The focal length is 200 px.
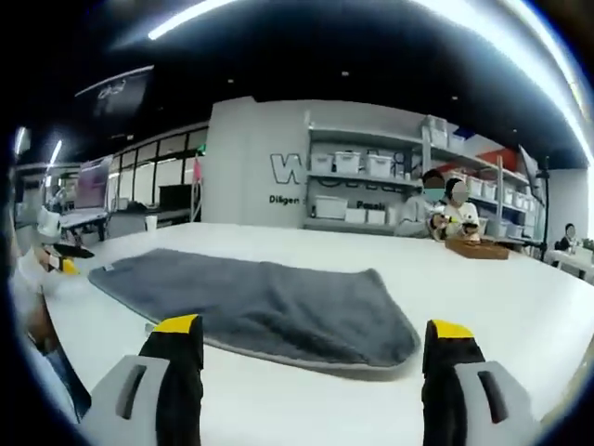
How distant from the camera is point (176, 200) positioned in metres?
3.304

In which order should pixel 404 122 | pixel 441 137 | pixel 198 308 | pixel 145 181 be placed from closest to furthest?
pixel 198 308 < pixel 441 137 < pixel 404 122 < pixel 145 181

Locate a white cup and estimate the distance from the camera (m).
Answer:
[152, 223], 0.811 m

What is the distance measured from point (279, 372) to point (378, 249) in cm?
71.5

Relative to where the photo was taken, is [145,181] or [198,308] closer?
[198,308]

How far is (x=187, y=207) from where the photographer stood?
2.819 meters

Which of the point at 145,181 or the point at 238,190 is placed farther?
the point at 145,181

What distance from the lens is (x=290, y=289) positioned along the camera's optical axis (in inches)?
15.06

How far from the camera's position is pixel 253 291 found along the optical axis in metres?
0.357

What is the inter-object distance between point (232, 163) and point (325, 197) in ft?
5.074

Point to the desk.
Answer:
(483, 298)

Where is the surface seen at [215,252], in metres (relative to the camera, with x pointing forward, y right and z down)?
(0.603, -0.308, 0.068)

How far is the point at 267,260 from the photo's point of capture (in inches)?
22.36

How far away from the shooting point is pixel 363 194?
9.096ft

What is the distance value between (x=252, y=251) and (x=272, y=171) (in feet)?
7.922

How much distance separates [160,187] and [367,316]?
15.245 ft

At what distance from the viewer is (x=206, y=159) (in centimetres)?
271.4

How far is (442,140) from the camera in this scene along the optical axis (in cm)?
199.1

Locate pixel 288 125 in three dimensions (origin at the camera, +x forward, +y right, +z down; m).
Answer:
(2.726, -0.310, -1.644)
